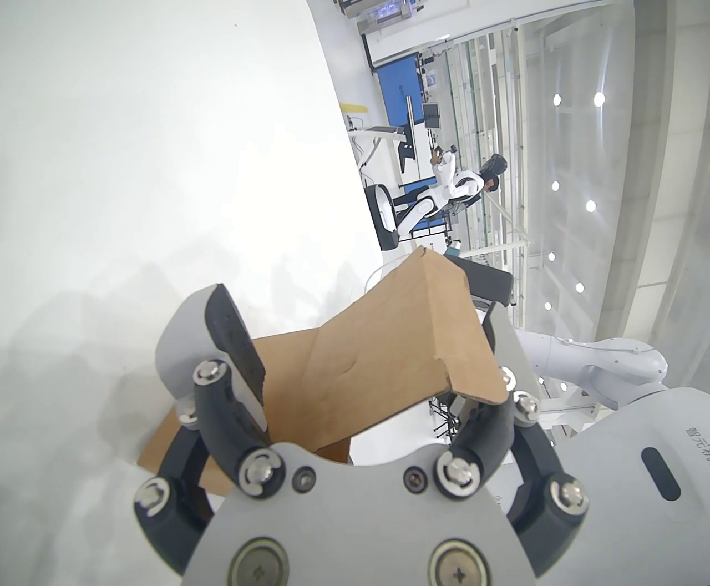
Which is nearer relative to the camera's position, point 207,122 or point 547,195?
point 207,122

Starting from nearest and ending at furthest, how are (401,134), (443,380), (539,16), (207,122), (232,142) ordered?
(443,380)
(207,122)
(232,142)
(401,134)
(539,16)

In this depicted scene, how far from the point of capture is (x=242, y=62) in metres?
0.256

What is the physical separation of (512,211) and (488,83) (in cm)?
263.7

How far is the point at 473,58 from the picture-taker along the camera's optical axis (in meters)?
4.923

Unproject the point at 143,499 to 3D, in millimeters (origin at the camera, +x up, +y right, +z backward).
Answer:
(-52, -55, -62)

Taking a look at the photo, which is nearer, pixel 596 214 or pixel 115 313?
pixel 115 313

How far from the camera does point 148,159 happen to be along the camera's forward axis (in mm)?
153

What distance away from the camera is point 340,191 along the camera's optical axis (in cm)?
49.9

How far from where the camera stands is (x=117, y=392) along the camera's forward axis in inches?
4.71

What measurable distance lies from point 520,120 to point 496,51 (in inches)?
53.52

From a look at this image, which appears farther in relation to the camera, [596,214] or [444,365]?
[596,214]

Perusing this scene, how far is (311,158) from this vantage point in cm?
38.8

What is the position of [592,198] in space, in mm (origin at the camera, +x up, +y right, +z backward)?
(1813, 4395, -4809)

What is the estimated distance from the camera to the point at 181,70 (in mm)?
182

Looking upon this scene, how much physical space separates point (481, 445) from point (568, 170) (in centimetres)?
696.4

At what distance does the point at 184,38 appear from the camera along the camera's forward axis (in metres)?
0.187

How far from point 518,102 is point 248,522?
6.940 meters

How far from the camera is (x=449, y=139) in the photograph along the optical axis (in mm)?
5752

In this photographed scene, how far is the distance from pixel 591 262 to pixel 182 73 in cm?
700.6

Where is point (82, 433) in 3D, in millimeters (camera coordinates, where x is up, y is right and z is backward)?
(-60, -120, -104)

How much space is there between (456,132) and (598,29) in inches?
109.97

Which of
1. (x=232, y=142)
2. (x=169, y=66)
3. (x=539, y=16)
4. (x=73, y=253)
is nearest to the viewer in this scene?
(x=73, y=253)
